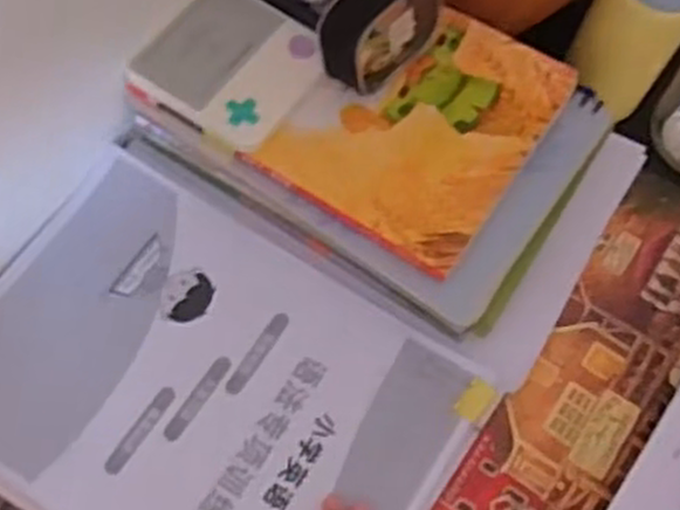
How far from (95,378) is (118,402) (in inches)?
0.83

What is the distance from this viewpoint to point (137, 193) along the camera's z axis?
1.949 ft

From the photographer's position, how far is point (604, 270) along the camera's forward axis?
1.995ft

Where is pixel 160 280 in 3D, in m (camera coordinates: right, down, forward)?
(-0.113, 0.016, 0.571)

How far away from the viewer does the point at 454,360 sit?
21.65 inches

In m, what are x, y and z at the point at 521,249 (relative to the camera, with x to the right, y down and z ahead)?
(0.112, -0.003, 0.564)

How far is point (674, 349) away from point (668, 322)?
0.060 ft

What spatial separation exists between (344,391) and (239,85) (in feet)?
0.650

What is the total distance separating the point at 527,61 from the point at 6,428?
38.9cm

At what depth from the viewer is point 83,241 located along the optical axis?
57.8 cm

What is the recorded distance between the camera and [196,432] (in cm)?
53.5

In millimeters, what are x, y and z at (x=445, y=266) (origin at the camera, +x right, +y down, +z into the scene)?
(62, 7, 534)

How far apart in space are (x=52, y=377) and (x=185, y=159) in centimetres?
16.3

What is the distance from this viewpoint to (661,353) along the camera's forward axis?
58.5 centimetres

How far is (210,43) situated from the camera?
1.888 feet

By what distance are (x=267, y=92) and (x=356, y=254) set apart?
115mm

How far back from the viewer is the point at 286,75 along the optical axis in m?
0.564

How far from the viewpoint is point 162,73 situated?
0.562m
